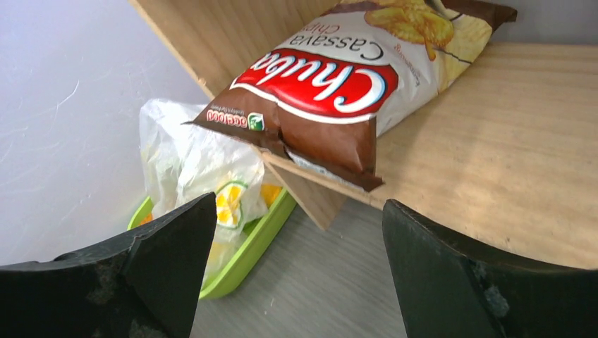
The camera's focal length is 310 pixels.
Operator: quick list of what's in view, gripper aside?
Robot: chip bag, wooden shelf, green tray, clear plastic bag
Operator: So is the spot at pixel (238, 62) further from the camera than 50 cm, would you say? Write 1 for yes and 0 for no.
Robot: 0
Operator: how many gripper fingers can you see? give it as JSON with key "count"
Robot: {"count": 2}
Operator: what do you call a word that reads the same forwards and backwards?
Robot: a palindrome
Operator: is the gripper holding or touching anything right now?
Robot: No, the gripper is open and isn't holding anything.
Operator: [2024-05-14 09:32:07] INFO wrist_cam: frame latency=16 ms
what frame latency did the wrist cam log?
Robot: The logged frame latency was 16 ms.
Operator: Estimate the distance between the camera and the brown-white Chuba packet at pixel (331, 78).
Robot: 20.2 cm
